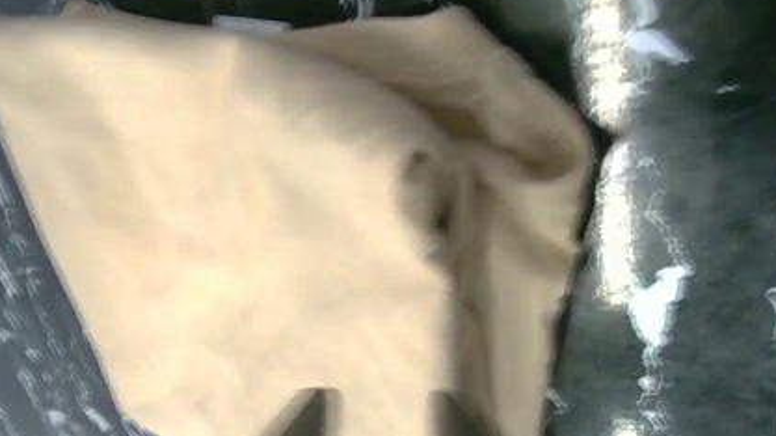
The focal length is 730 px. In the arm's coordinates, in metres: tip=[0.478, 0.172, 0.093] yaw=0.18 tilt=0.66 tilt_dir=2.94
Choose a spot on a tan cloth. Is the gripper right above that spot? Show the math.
Tan cloth: at (339, 207)
Going straight down, the gripper lands at: (536, 252)
Gap right in the picture ≈ -0.049 m
Gap up in the picture ≈ 0.008 m
Picture right, in the arm's axes = (cos(yaw), sin(yaw)) = (cos(0.18), sin(0.18)) = (0.984, 0.179)
Picture up, in the arm's axes = (-sin(yaw), cos(yaw)) = (-0.179, 0.984)
Move = gap right × picture right + gap up × picture up = -0.049 × (0.984, 0.179) + 0.008 × (-0.179, 0.984) = (-0.050, -0.001) m
Goal = tip + move = (0.478, 0.172) + (-0.050, -0.001) = (0.428, 0.171) m
Distance to move = √((-0.050)² + (-0.001)²) = 0.050 m
Lined up (within 0.02 m)? 0.050 ≥ 0.02, so no
